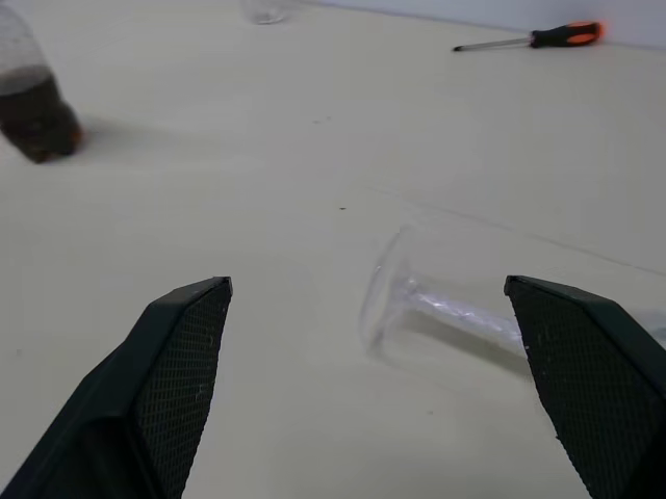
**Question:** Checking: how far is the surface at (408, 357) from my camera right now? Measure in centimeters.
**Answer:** 22 centimeters

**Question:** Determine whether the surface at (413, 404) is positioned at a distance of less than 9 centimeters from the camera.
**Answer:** No

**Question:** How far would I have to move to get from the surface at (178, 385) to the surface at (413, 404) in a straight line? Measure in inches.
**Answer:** 6 inches

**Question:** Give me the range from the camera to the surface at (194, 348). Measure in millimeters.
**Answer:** 77 millimeters

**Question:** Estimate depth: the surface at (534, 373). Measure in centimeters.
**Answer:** 9 centimeters

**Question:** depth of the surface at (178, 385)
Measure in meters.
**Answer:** 0.07 meters

